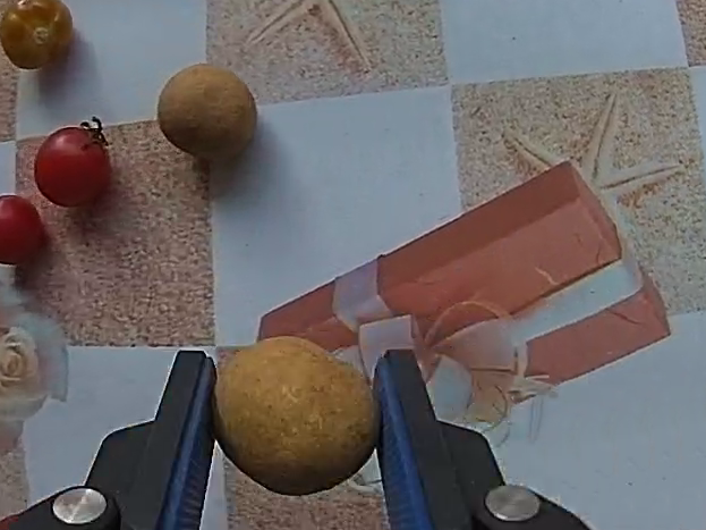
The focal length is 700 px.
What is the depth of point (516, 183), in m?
0.169
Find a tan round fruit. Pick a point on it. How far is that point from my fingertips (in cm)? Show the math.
Where the fingertips would meet: pixel (296, 391), depth ~ 12.9 cm
Tan round fruit: pixel (292, 414), depth ~ 10.1 cm
Forward = object depth - fingertip depth = 10.1 - 12.9 = -2.8 cm
Right of the fingertips ~ -0.1 cm
Down from the fingertips ~ -0.4 cm
Total distance = sqrt(forward**2 + right**2 + down**2) = sqrt((-2.8)**2 + (-0.1)**2 + (-0.4)**2) = 2.8 cm
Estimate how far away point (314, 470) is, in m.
0.101
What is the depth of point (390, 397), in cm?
10.2
